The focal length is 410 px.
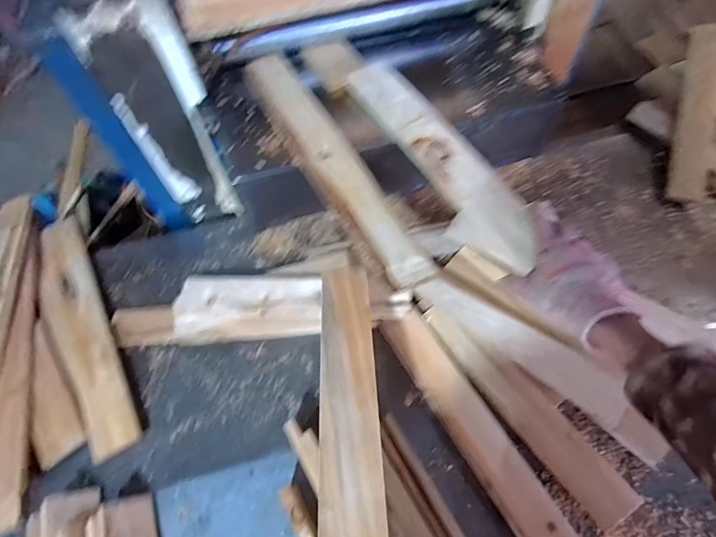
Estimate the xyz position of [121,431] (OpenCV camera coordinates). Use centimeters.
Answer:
(-36.6, 25.1, 63.1)

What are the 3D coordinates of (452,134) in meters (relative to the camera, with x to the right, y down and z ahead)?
(0.133, -0.189, 0.576)

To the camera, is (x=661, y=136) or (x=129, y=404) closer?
(x=129, y=404)

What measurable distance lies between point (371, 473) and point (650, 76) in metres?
1.12

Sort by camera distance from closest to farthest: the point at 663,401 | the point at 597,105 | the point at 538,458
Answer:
the point at 663,401
the point at 538,458
the point at 597,105

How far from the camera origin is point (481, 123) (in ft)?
2.04

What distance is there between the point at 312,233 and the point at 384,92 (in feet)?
1.04

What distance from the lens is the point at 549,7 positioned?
67.2 cm

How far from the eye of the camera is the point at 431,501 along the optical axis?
0.53 m

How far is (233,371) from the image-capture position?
2.326ft

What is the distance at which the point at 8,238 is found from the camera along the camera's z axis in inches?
29.96

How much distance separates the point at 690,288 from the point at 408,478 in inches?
24.60

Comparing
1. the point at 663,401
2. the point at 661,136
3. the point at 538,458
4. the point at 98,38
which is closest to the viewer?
the point at 663,401

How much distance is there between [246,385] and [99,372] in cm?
23.5

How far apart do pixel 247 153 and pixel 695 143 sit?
93.1 cm

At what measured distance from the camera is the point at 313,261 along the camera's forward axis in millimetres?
776

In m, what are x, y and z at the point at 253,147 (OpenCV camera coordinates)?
(-0.156, -0.180, 0.609)

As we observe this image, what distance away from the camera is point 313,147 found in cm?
57.8

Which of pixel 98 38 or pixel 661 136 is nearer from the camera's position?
pixel 98 38

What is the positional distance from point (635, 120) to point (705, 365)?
0.80 metres

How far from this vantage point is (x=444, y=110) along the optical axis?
0.63m

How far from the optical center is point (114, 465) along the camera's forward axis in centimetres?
61.5

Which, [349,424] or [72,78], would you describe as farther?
[72,78]
